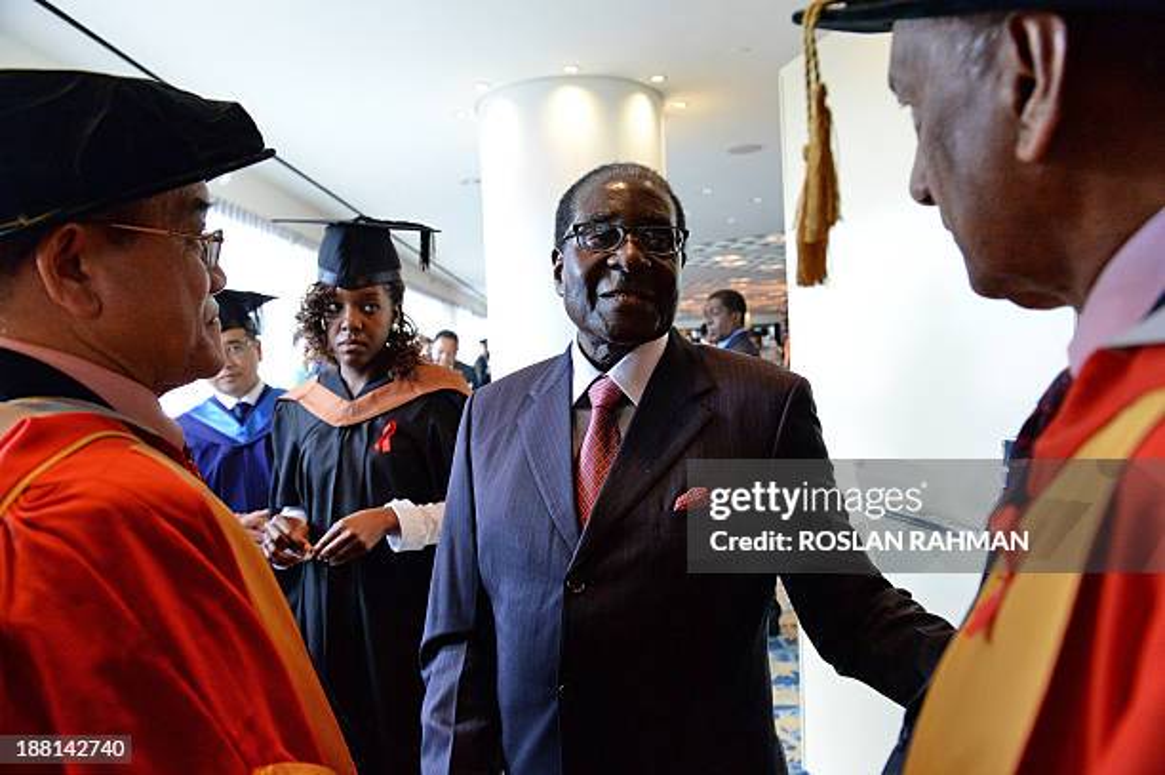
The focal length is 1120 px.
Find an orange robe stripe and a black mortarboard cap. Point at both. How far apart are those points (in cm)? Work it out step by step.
Orange robe stripe: at (375, 397), depth ≈ 215.6 cm
Black mortarboard cap: at (364, 250), depth ≈ 221.7 cm
Offset across the image ≈ 29.2 cm
Depth offset = 221.7 - 215.6 = 6.1 cm
Straight-line distance = √(offset across the image² + depth offset²) = √(29.2² + 6.1²) = 29.8 cm
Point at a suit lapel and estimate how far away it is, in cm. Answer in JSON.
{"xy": [653, 437], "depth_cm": 142.3}
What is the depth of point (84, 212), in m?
1.124
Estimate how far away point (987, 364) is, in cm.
198.7
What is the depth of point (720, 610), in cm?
136.7
